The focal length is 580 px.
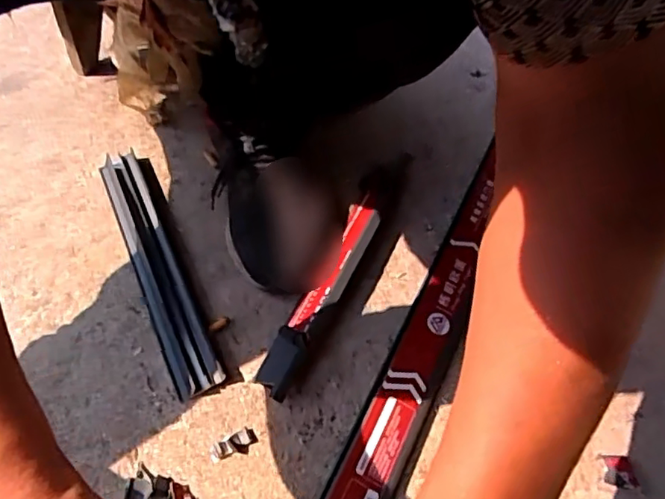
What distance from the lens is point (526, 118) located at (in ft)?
0.993

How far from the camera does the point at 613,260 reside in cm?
27.7

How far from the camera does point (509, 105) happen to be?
0.310 meters

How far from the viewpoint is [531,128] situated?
0.301m

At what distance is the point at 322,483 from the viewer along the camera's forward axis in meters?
0.489

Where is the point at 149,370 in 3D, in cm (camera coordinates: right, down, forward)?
(-17.5, 11.6, 54.6)

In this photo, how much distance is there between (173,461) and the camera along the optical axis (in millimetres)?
498

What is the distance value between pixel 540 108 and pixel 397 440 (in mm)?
307

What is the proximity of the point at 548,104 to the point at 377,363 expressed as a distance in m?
0.321

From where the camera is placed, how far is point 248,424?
1.697 feet

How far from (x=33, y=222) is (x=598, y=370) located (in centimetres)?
59.7

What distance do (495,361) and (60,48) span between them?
2.610 ft

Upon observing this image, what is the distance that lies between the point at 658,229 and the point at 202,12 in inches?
18.07

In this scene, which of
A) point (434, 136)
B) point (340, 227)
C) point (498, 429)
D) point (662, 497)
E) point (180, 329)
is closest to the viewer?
point (498, 429)

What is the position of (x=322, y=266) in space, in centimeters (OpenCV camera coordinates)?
(-1.0, 1.7, 59.9)

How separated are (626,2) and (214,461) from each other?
44.4 cm

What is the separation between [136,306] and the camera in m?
0.588

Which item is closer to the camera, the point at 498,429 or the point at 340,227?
the point at 498,429

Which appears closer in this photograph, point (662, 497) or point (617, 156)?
point (617, 156)

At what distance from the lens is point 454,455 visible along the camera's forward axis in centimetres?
28.7

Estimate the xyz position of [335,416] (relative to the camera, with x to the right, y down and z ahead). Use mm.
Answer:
(2, 151, 522)

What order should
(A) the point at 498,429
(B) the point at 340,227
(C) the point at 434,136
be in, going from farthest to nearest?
(C) the point at 434,136 → (B) the point at 340,227 → (A) the point at 498,429

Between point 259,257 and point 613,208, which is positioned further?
point 259,257
